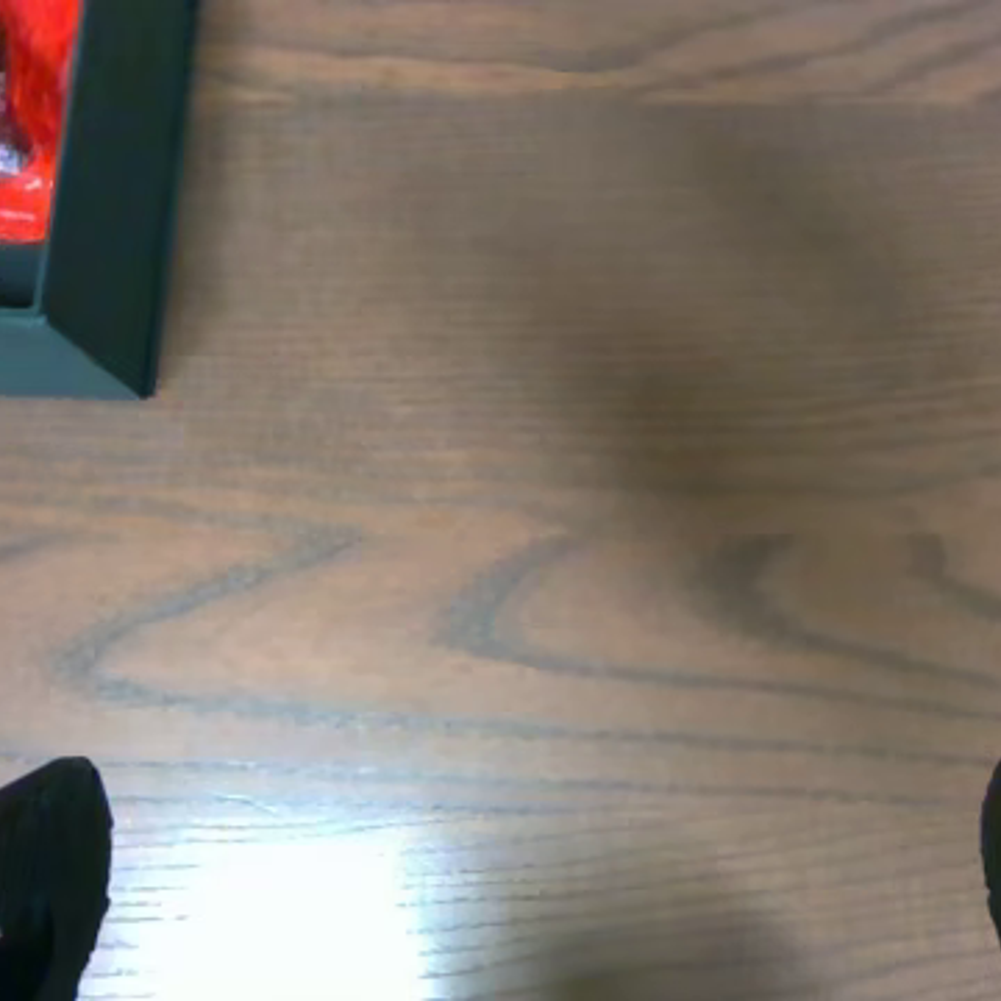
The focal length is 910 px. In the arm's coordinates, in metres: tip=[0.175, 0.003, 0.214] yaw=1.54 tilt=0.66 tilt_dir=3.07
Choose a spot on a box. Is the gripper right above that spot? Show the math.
Box: at (29, 321)
Going straight down, the gripper lands at: (514, 745)
Offset right in the image ≈ -0.137 m
Offset up in the image ≈ 0.117 m
Image right, in the arm's axes = (cos(yaw), sin(yaw)) = (cos(1.54), sin(1.54)) = (0.031, 1.000)
Image up, in the arm's axes = (-sin(yaw), cos(yaw)) = (-1.000, 0.031)
Move = offset right * image right + offset up * image up = -0.137 * (0.031, 1.000) + 0.117 * (-1.000, 0.031) = (-0.121, -0.133) m
New position = tip + move = (0.175, 0.003) + (-0.121, -0.133) = (0.054, -0.130) m
Distance to move = sqrt((-0.121)^2 + (-0.133)^2) = 0.180 m
Lined up (within 0.02 m)? 0.180 >= 0.02, so no
